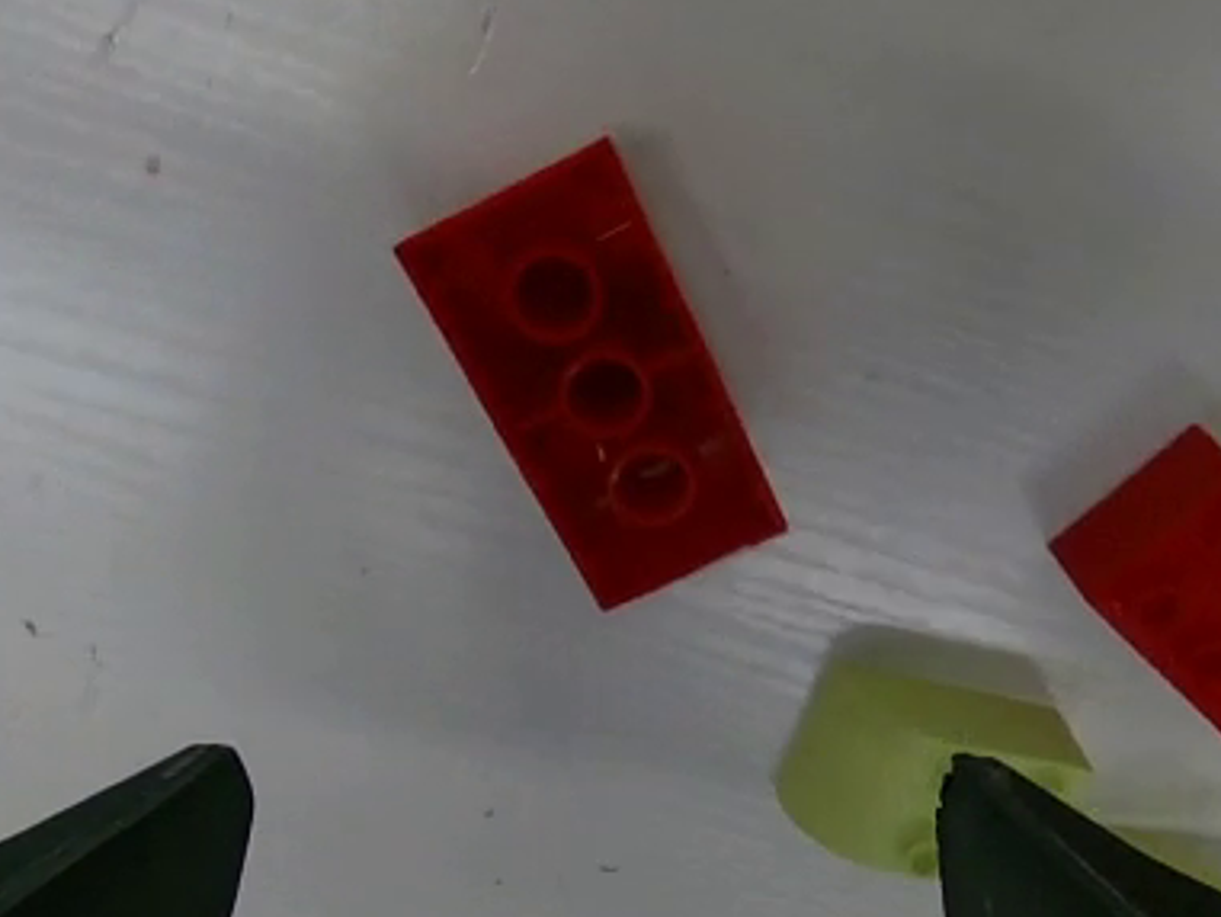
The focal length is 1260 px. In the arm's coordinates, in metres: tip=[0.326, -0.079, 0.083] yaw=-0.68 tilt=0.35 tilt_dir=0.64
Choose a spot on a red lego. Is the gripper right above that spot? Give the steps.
Red lego: pixel (546, 290)
Spot straight below the gripper: (550, 518)
Error right in the picture ~ 0.000 m
Error up in the picture ~ 0.043 m
Picture right, in the arm's axes = (cos(yaw), sin(yaw)) = (cos(-0.68), sin(-0.68)) = (0.778, -0.629)
Picture up, in the arm's axes = (-sin(yaw), cos(yaw)) = (0.629, 0.778)
Move = error right * picture right + error up * picture up = 0.000 * (0.778, -0.629) + 0.043 * (0.629, 0.778) = (0.027, 0.033) m
Goal = tip + move = (0.326, -0.079) + (0.027, 0.033) = (0.353, -0.046) m
Distance to move = sqrt(0.027**2 + 0.033**2) = 0.043 m
Lined up (within 0.02 m)? 0.043 >= 0.02, so no
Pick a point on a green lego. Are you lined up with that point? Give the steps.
Green lego: pixel (882, 732)
Spot straight below the gripper: (550, 518)
Error right in the picture ~ 0.057 m
Error up in the picture ~ -0.037 m
Picture right, in the arm's axes = (cos(yaw), sin(yaw)) = (cos(-0.68), sin(-0.68)) = (0.778, -0.629)
Picture up, in the arm's axes = (-sin(yaw), cos(yaw)) = (0.629, 0.778)
Move = error right * picture right + error up * picture up = 0.057 * (0.778, -0.629) + (-0.037) * (0.629, 0.778) = (0.021, -0.065) m
Goal = tip + move = (0.326, -0.079) + (0.021, -0.065) = (0.347, -0.144) m
Distance to move = sqrt(0.021**2 + (-0.065)**2) = 0.068 m
Lined up (within 0.02 m)? 0.068 >= 0.02, so no
